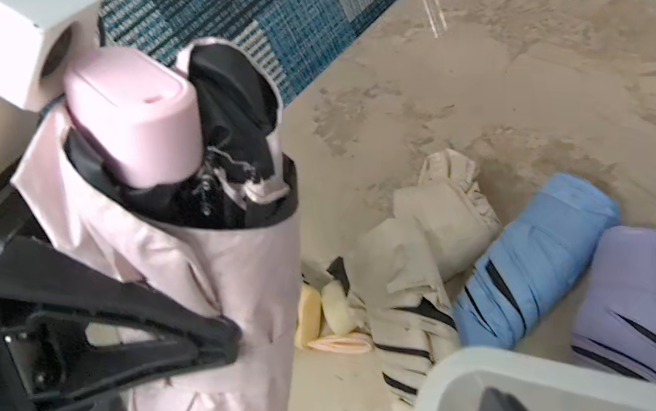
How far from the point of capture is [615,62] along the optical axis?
0.532 m

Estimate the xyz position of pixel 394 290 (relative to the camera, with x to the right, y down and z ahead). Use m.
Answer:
(0.047, 0.055, 0.387)

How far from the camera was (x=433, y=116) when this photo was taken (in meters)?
0.598

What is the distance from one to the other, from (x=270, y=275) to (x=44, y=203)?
69 millimetres

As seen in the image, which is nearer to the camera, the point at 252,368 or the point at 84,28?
the point at 84,28

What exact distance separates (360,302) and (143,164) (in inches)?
13.09

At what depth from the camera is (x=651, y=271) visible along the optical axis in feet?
1.189

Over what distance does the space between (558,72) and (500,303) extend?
28.4 cm

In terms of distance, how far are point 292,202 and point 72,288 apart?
72 mm

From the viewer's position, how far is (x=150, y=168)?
0.448 feet

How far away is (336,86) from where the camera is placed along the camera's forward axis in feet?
2.354

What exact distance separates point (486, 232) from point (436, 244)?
42 millimetres

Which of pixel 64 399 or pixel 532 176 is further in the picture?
pixel 532 176

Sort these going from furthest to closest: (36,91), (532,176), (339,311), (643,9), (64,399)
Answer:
(643,9)
(532,176)
(339,311)
(64,399)
(36,91)

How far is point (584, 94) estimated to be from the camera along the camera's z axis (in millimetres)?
525

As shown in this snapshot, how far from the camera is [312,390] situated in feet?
1.522

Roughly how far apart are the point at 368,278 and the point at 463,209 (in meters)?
0.102

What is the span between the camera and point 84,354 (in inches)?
7.34

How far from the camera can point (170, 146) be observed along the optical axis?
136 millimetres

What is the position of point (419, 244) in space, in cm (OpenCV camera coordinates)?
(6.9, 2.5, 40.3)

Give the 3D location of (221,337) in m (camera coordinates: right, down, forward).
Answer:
(-0.036, 0.039, 0.172)

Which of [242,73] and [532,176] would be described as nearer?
[242,73]

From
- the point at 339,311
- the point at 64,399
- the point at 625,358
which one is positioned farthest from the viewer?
the point at 339,311
